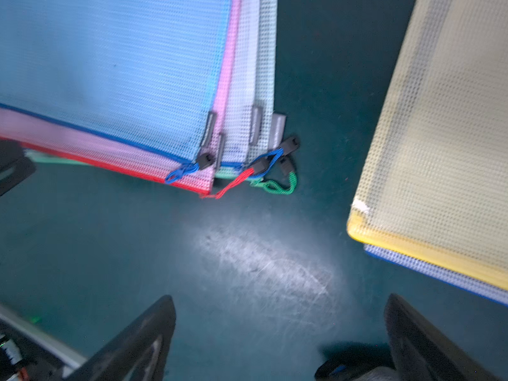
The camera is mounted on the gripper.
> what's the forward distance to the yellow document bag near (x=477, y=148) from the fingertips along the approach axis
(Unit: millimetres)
111 mm.
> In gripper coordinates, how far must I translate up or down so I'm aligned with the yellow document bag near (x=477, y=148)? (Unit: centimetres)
Up 3.8 cm.
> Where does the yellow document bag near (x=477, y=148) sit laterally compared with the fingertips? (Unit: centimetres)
Right 16.3 cm.
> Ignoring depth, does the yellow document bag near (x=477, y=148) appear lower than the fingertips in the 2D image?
No.
